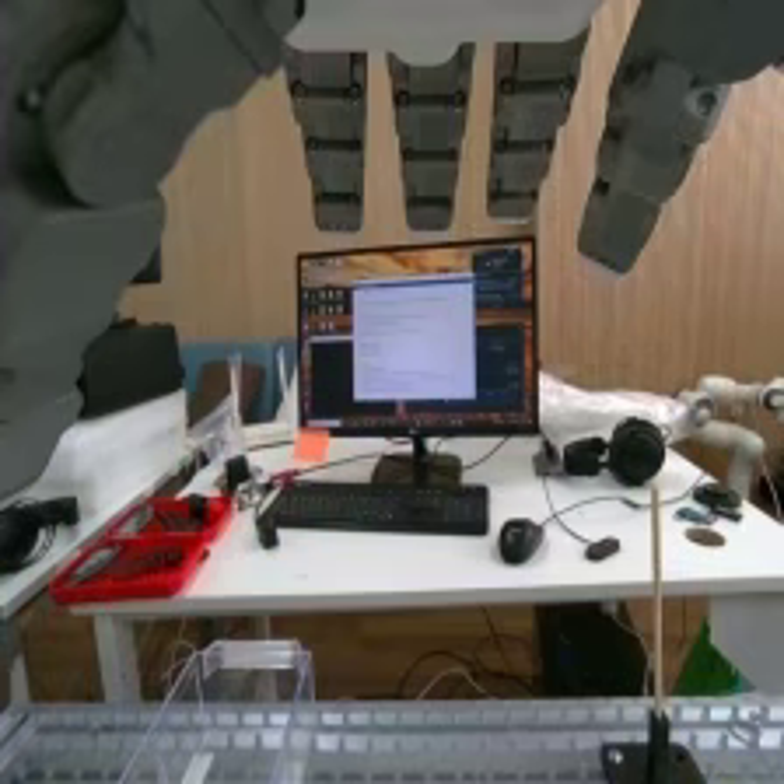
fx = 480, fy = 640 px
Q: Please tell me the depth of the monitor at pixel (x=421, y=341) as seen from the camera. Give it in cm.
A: 105.4 cm
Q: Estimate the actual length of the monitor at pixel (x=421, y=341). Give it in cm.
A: 51.9 cm
